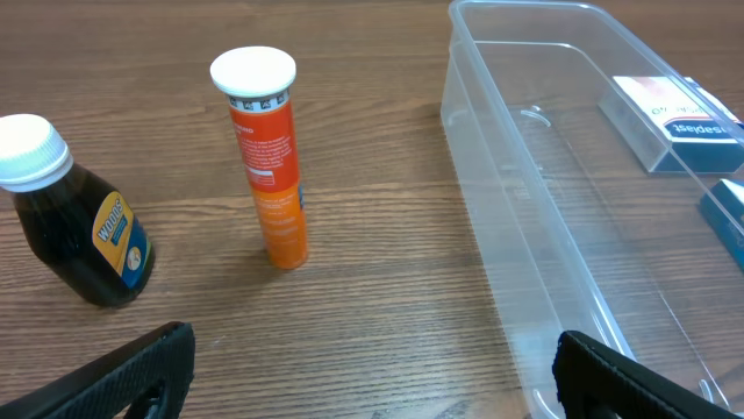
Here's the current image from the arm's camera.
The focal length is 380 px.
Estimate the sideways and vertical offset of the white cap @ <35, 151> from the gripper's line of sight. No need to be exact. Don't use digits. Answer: Fourteen centimetres to the left, three centimetres up.
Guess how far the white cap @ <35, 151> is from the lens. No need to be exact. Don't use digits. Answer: Sixteen centimetres.
